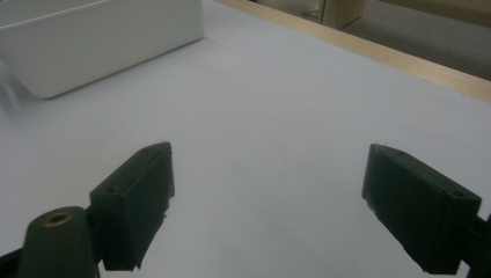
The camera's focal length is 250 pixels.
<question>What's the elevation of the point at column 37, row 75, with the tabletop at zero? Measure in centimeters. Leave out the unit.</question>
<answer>3.8</answer>
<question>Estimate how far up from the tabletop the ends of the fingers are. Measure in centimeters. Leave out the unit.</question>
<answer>10.8</answer>
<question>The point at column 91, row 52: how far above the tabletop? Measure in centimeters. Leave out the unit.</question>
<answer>4.3</answer>
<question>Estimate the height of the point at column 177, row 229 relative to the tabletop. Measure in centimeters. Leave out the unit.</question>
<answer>0.0</answer>
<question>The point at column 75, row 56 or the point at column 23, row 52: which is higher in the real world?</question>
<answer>point at column 23, row 52</answer>
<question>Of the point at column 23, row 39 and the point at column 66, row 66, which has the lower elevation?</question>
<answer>point at column 66, row 66</answer>
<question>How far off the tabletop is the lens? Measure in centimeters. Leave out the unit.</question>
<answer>19.6</answer>
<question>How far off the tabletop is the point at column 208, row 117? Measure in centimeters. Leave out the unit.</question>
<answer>0.0</answer>
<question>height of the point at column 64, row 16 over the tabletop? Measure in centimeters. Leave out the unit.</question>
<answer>9.0</answer>
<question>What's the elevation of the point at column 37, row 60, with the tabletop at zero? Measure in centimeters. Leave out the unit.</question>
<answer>5.5</answer>
